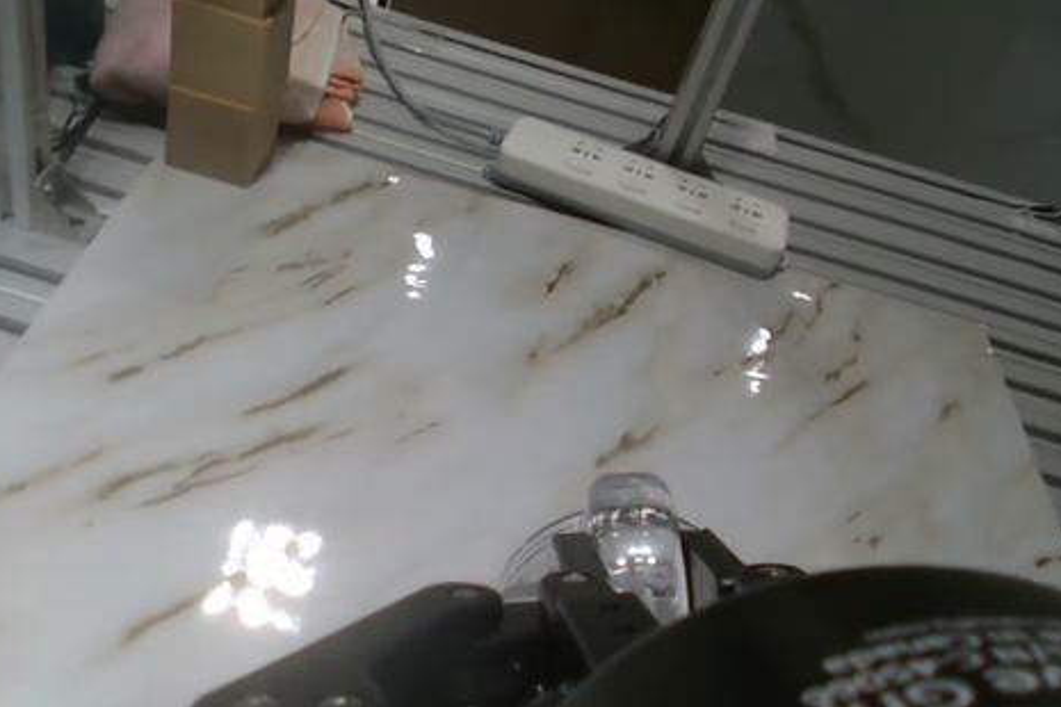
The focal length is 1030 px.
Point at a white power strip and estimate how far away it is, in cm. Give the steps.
Pixel: (564, 167)
Edge pixels: (503, 146), (785, 246)
Span in pixels = √((785 − 503)² + (246 − 146)²) = 299 px
True span ≈ 21.8 cm
Distance = focal length × true span ÷ span in pixels = 1030 × 21.8 ÷ 299 = 75.1 cm
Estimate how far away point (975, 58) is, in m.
1.876
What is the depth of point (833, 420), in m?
0.649
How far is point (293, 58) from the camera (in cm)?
78.4
